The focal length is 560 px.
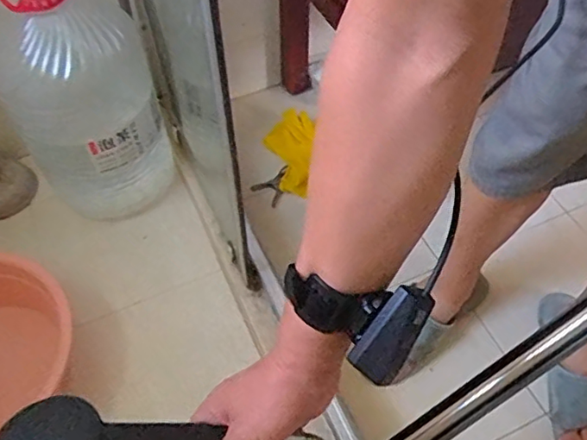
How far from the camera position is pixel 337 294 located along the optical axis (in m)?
0.396

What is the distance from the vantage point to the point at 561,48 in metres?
0.531

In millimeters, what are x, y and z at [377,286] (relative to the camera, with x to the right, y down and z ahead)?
(60, 47, 403)

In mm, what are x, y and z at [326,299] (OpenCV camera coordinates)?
(24, 56, 400)

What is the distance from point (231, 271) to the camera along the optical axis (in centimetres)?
95.9

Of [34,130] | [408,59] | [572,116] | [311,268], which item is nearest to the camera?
[408,59]

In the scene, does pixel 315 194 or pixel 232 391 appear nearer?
pixel 315 194

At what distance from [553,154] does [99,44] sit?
26.09 inches

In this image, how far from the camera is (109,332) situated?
0.967 metres

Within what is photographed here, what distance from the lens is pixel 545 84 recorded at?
0.555 meters

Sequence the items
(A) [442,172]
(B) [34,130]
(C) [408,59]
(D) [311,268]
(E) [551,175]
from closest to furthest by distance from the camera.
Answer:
(C) [408,59] → (A) [442,172] → (D) [311,268] → (E) [551,175] → (B) [34,130]

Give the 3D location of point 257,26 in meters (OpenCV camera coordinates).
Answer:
(-0.077, -0.424, 1.214)

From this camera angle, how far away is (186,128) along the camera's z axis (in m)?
1.152

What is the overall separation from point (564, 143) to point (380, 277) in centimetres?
31.5

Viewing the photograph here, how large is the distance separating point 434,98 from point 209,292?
2.483 feet

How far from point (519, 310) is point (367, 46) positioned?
897 mm

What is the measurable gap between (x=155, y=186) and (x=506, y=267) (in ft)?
2.309

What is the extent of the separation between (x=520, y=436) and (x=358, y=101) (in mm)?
746

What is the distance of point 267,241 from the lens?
3.644 ft

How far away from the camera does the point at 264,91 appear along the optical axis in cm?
132.6

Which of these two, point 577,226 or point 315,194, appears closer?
point 315,194

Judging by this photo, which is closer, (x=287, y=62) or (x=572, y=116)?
(x=572, y=116)

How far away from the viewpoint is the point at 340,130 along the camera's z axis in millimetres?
349
